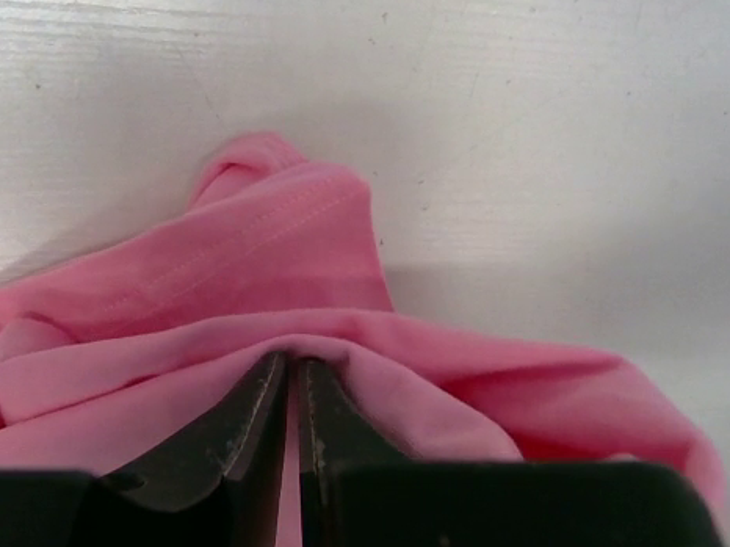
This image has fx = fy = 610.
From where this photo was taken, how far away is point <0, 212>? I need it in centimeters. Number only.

17

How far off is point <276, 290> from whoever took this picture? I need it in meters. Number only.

0.19

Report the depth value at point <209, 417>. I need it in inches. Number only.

4

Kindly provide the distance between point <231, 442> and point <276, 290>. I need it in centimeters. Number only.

11

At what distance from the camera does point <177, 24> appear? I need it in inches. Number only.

7

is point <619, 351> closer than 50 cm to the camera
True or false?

true

